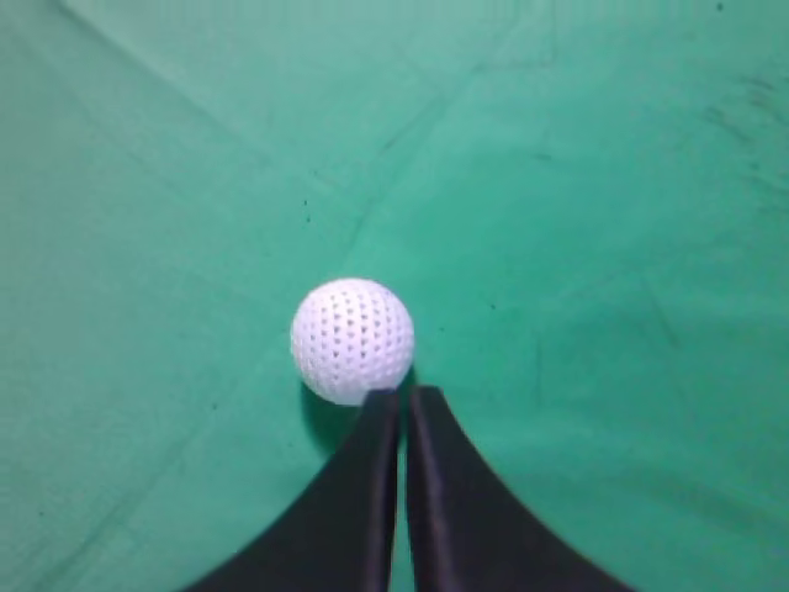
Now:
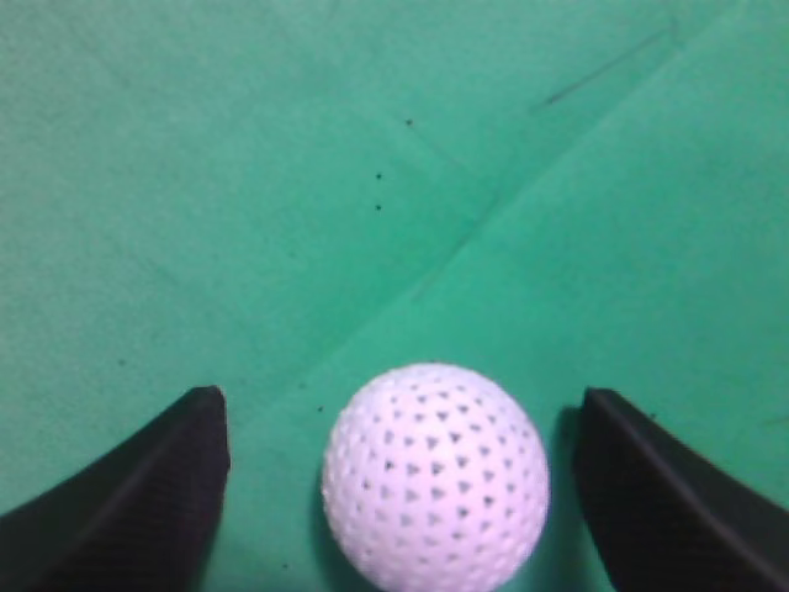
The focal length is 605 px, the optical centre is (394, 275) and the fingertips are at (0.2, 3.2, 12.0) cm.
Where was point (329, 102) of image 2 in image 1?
[273, 171]
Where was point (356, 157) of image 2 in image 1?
[291, 196]
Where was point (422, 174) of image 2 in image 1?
[327, 197]
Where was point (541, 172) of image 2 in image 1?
[393, 182]
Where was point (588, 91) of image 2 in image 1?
[407, 137]
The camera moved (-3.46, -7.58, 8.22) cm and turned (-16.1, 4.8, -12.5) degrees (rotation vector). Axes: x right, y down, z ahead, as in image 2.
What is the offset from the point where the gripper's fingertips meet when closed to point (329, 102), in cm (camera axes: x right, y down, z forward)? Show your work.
In image 1: (273, 171)
Lens distortion: small
Without the rotation = (273, 171) rotated by (16.1, -4.8, 12.5) degrees = (253, -55)
Parallax in y = -55 - 102 = -157 px
Pixels from centre = -55 - 275 = -330 px
Depth = (focal length * move down - pixels from centre * move ahead) / parallax = (605 * (-7.58) - (-330) * 8.22) / (-157) = (-4585.9 - (-2712.6)) / (-157) = -1873.3 / (-157) = 11.9 cm
Right of the camera = (x - centre x) * depth / focal length = (329 - 394) * 11.9 / 605 = -1.3 cm
Down from the camera = (y - centre y) * depth / focal length = (102 - 275) * 11.9 / 605 = -3.4 cm
Offset = (right, down, depth) - fingertips = (-1.3, -3.4, 11.9) - (0.2, 3.2, 12.0) = (-1.5, -6.6, -0.1) cm
Between the fingers? no
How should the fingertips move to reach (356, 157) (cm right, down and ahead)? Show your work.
In image 1: (291, 196)
Lens distortion: small
Without the rotation = (291, 196) rotated by (16.1, -4.8, 12.5) degrees = (268, -20)
Parallax in y = -20 - 157 = -177 px
Pixels from centre = -20 - 275 = -295 px
Depth = (focal length * move down - pixels from centre * move ahead) / parallax = (605 * (-7.58) - (-295) * 8.22) / (-177) = (-4585.9 - (-2424.9)) / (-177) = -2161 / (-177) = 12.2 cm
Right of the camera = (x - centre x) * depth / focal length = (356 - 394) * 12.2 / 605 = -0.8 cm
Down from the camera = (y - centre y) * depth / focal length = (157 - 275) * 12.2 / 605 = -2.4 cm
Offset = (right, down, depth) - fingertips = (-0.8, -2.4, 12.2) - (0.2, 3.2, 12.0) = (-1.0, -5.6, 0.2) cm
Between the fingers? no
